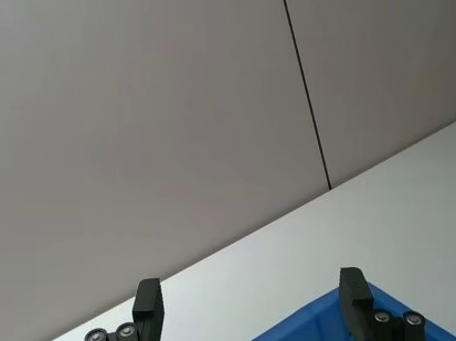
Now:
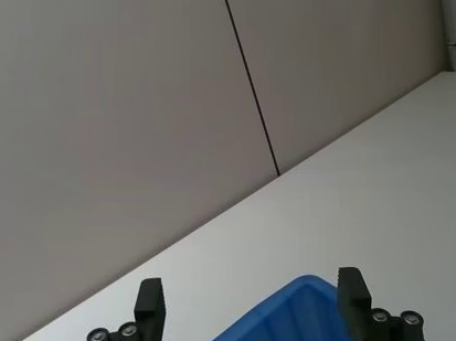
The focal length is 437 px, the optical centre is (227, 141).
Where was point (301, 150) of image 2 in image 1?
[354, 165]
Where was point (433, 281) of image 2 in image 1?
out of view
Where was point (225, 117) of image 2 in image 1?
[281, 128]
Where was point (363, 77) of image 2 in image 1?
[421, 97]
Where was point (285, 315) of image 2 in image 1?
[333, 315]
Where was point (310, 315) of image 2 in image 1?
hidden
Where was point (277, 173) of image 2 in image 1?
[329, 187]
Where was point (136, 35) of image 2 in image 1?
[202, 47]
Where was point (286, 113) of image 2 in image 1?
[341, 127]
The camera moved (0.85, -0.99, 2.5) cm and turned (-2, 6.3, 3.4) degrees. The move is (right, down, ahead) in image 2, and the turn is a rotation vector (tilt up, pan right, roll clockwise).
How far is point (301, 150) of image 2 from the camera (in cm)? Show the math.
Match in image 1: (354, 165)
Lens distortion: small
Corrected for the turn = (354, 165) rotated by (2, -6.3, -3.4) degrees = (304, 143)
Disparity in y = 143 - 150 = -7 px, too small to triangulate
Depth by eye ~ 66.2 cm
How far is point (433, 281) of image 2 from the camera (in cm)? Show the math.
Match in image 1: out of view, so can't triangulate
Depth by eye ~ 38.1 cm
